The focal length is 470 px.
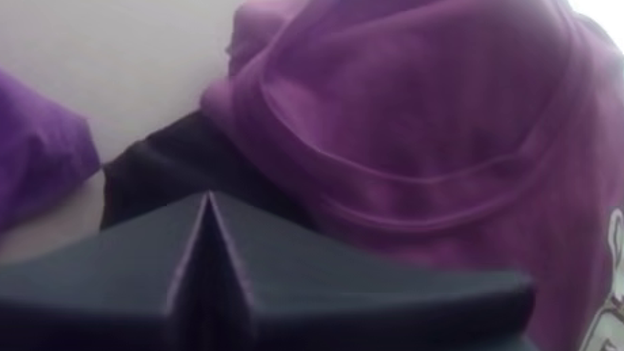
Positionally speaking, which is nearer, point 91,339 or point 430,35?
point 91,339

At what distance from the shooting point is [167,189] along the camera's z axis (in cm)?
19.2

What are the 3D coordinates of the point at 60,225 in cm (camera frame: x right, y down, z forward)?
(-13.8, 3.3, 23.4)

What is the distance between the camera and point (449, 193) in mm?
152

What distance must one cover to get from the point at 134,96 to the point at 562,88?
25.2 cm

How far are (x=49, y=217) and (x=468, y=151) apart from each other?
8.51 inches

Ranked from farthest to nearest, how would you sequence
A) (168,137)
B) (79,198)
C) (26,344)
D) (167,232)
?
(79,198), (168,137), (167,232), (26,344)

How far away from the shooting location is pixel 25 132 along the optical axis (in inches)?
7.93

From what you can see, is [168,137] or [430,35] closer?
[430,35]

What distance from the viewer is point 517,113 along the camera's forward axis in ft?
0.507

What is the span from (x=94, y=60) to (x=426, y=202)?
245 millimetres

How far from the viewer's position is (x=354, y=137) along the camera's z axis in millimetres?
149

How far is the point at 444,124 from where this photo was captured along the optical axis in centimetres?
15.2

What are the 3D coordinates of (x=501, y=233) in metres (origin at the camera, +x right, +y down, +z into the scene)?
(0.068, 0.023, 0.156)

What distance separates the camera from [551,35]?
156mm

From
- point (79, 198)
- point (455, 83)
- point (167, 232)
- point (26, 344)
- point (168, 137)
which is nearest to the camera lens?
point (26, 344)

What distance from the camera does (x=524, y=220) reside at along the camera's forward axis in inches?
6.22

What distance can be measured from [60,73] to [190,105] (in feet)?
0.302

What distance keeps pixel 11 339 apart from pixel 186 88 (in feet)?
0.963

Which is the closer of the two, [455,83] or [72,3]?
[455,83]

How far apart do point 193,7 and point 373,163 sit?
0.263m

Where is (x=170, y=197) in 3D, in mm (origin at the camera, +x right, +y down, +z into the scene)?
(-59, 10, 191)

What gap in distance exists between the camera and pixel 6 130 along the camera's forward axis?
0.645 feet
